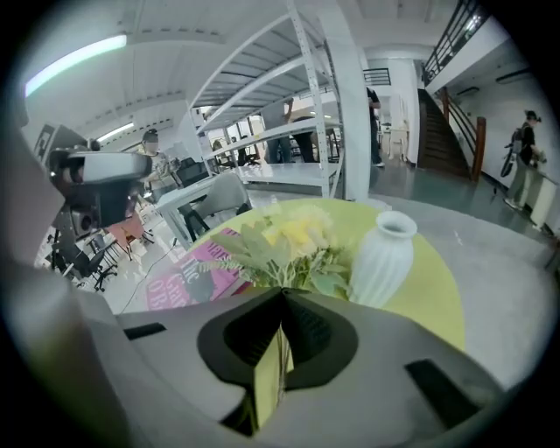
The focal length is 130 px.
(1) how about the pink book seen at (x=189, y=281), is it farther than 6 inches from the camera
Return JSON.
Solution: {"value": true}
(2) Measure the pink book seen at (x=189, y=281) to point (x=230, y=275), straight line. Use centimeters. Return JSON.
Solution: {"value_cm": 8.8}
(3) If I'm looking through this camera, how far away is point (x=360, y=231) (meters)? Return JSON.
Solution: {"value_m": 0.289}
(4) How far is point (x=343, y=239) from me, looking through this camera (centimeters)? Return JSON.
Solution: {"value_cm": 28.2}
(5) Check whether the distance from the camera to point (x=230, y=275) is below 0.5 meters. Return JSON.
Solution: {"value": true}
